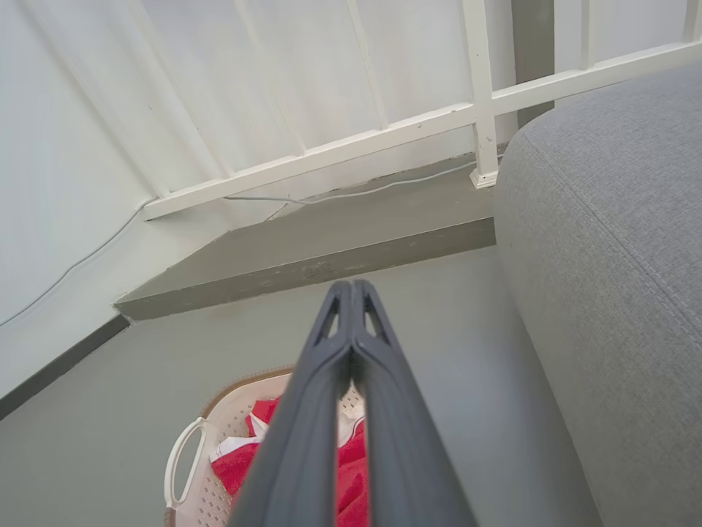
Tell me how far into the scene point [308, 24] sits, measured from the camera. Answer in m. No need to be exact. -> About 0.86 m.
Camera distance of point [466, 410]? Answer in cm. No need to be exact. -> Roughly 51 cm from the viewpoint.
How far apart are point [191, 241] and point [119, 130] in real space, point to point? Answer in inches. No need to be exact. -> Approximately 13 in.
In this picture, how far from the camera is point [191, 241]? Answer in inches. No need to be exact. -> The camera is 41 in from point [191, 241].
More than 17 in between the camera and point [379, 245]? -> Yes
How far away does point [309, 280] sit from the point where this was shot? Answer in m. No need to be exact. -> 0.86 m.
